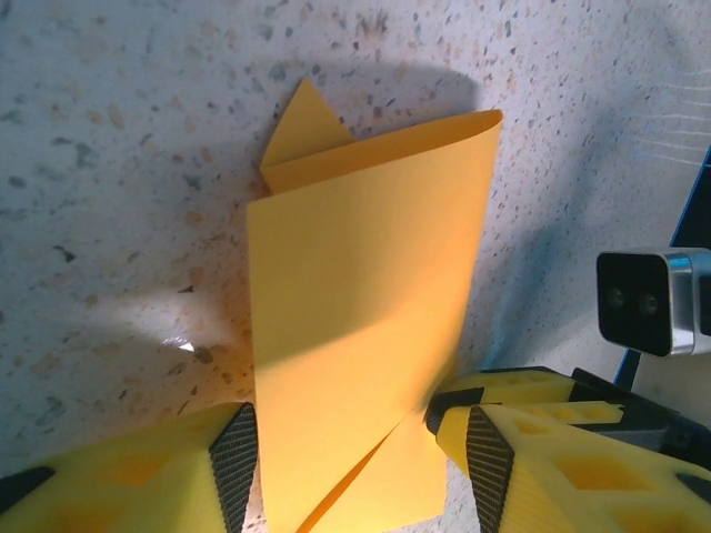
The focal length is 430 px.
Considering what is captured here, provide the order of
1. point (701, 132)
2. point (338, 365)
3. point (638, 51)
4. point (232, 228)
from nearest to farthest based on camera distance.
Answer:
point (232, 228)
point (338, 365)
point (638, 51)
point (701, 132)

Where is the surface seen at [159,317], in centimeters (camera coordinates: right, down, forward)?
(-3.7, 1.0, 8.0)

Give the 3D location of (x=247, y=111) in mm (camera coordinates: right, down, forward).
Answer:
(-20, -28, 79)

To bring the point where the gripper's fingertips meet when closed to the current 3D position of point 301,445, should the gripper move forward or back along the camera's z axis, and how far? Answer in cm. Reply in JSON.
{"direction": "forward", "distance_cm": 2.1}

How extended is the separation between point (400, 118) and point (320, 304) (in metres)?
0.051

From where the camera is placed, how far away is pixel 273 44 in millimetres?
78

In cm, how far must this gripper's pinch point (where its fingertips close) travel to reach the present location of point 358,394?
3.3

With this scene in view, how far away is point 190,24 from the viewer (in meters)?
0.067

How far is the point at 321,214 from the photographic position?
0.296 ft

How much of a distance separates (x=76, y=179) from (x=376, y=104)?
6.5cm

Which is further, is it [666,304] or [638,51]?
[638,51]

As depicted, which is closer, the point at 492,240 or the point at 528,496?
the point at 528,496

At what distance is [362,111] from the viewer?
0.323 feet

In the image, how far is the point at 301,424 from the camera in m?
0.112

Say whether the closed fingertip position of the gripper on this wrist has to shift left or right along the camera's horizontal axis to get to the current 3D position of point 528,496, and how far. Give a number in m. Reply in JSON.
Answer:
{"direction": "right", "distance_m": 0.024}

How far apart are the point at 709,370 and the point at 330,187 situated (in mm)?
174

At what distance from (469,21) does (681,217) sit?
54.9cm

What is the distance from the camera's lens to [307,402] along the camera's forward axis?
0.110 m

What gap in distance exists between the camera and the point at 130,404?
0.082m

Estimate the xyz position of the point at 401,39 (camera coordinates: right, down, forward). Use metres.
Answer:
(0.011, -0.053, 0.100)

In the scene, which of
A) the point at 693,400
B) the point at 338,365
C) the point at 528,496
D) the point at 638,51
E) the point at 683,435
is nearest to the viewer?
the point at 528,496

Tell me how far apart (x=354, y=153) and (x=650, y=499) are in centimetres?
7.9

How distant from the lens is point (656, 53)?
9.17 inches

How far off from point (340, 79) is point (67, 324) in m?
0.069

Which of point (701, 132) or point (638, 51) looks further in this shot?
point (701, 132)

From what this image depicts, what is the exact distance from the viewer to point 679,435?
0.145 m

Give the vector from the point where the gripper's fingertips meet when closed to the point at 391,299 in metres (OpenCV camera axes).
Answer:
(0.009, -0.025, 0.025)
